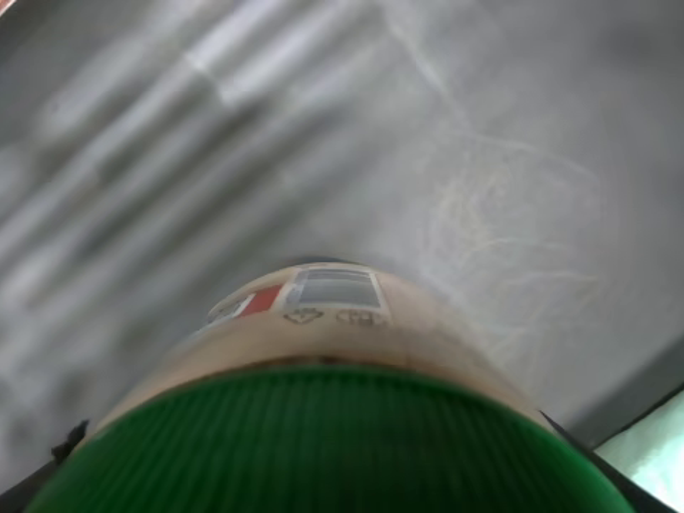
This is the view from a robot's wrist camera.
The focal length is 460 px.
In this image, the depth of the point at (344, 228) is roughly 10.4 cm.
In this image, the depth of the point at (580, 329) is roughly 10.4 cm.
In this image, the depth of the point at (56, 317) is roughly 11.0 cm.
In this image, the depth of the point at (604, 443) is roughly 10.6 cm.
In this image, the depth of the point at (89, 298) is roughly 10.9 cm.
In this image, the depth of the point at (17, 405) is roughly 11.4 cm.
